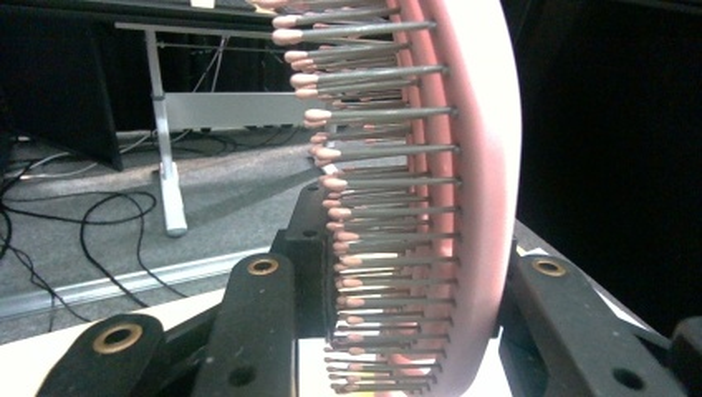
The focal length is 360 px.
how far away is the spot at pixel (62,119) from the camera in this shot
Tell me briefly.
The spot at pixel (62,119) sits about 139 centimetres away.
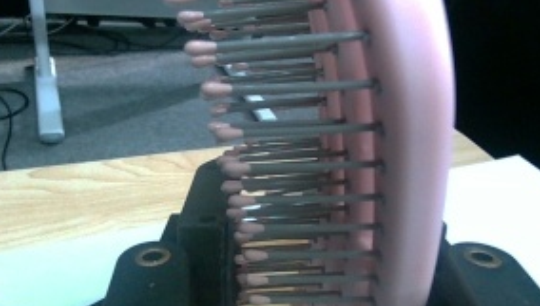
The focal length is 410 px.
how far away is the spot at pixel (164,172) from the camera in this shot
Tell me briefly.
The spot at pixel (164,172) sits about 34 centimetres away.
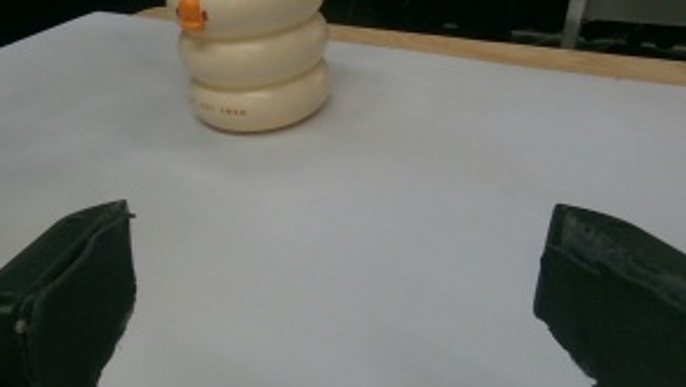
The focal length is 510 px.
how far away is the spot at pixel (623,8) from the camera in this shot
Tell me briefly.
The spot at pixel (623,8) sits about 154 centimetres away.
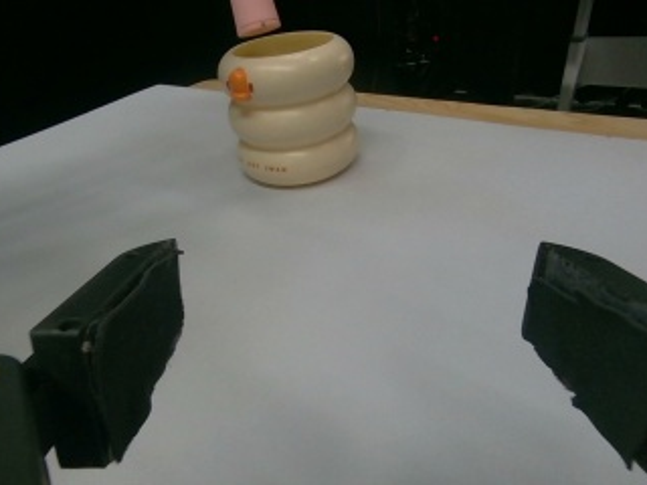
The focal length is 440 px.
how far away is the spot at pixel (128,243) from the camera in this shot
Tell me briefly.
The spot at pixel (128,243) sits about 31 centimetres away.
